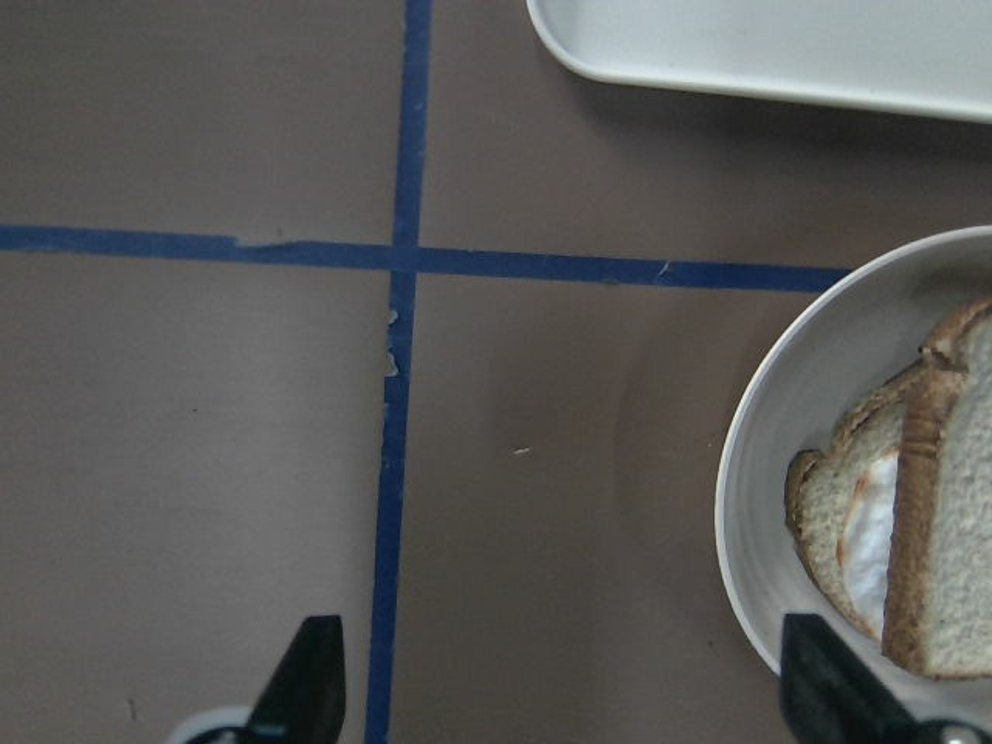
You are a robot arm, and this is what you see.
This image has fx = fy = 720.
Question: What is the Euclidean distance from the gripper fingertips to the bread @ (938, 603) in metres? Round it. Tell me briefly.
Answer: 0.16 m.

